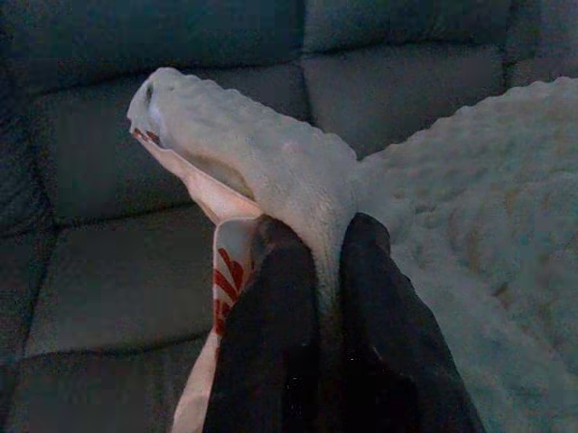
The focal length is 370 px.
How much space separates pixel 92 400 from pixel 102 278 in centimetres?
18.2

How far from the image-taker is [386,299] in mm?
63

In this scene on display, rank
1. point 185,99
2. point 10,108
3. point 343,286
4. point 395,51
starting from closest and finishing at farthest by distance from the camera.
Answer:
point 343,286, point 185,99, point 10,108, point 395,51

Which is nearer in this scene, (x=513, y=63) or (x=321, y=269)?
(x=321, y=269)

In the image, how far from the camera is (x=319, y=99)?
765 millimetres

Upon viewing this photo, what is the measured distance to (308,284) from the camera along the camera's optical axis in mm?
65

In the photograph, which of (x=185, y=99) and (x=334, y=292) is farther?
(x=185, y=99)

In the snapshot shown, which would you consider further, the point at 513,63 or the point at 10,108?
the point at 513,63

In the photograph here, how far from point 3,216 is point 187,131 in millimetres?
657

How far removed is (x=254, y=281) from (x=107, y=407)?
0.465m

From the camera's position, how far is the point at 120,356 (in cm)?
47.5

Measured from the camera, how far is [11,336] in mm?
463

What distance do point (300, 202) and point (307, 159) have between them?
20 mm

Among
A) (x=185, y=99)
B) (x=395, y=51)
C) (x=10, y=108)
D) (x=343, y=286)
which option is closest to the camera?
(x=343, y=286)

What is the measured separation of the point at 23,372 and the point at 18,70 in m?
0.466

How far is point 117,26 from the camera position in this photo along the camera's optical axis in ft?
1.924

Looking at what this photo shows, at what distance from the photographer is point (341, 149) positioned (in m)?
0.117

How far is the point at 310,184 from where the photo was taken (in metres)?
0.083

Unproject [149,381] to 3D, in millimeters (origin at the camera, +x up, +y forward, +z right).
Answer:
(-205, 452, -177)

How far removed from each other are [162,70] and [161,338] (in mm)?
388

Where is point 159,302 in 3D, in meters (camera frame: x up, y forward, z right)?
(-0.124, 0.527, -0.191)

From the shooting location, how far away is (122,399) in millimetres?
434

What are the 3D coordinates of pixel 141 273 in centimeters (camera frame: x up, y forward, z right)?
(-8.8, 56.2, -23.2)
